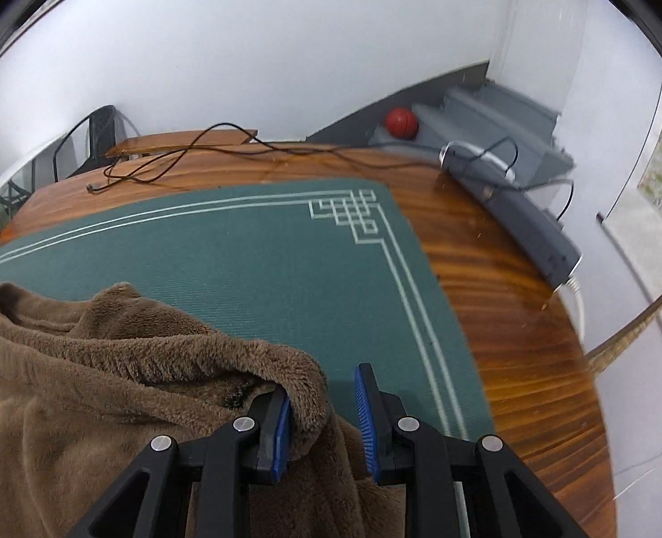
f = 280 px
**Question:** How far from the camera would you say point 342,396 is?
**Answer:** 16cm.

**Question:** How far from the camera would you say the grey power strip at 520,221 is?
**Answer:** 28cm.

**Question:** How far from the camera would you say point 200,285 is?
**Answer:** 20cm.

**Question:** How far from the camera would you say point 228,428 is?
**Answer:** 7cm.

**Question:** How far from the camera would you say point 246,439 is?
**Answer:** 6cm.

